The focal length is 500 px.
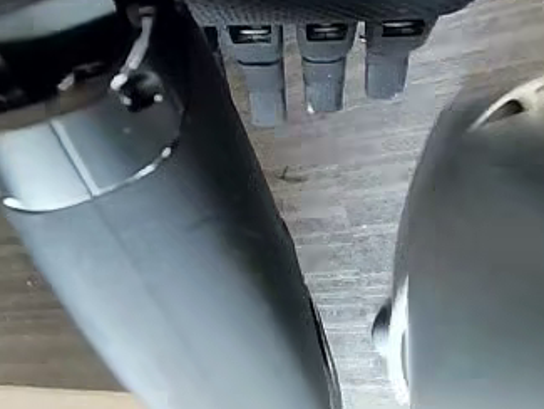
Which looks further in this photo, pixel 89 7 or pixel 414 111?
pixel 414 111

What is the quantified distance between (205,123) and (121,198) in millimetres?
15

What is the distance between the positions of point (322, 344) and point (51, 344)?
0.823 m

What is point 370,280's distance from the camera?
63.2 cm

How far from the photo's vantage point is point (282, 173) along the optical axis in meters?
0.646

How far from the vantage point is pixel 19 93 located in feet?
0.209

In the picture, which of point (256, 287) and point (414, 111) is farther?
point (414, 111)

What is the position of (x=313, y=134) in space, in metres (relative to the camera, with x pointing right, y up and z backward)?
(0.052, 0.087, -0.622)

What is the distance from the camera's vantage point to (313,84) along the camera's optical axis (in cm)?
16.2

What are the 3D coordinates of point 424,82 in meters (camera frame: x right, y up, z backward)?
(0.172, 0.138, -0.562)

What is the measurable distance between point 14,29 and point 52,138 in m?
0.014

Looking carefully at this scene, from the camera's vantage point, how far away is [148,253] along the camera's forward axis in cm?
7.1

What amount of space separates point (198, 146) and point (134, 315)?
0.090 feet

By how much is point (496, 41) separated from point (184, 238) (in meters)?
0.547

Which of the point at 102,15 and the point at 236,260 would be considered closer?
the point at 102,15

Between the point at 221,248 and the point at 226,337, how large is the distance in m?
0.016

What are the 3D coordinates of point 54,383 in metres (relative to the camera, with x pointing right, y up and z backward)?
(-0.343, -0.278, -0.833)

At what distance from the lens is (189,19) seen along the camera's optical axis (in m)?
0.068

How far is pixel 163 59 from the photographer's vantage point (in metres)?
0.062

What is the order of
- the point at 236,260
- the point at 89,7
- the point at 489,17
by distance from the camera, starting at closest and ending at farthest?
the point at 89,7
the point at 236,260
the point at 489,17

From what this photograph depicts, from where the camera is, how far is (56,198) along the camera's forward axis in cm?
6.3

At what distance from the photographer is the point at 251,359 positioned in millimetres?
89

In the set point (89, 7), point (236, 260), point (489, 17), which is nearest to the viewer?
point (89, 7)
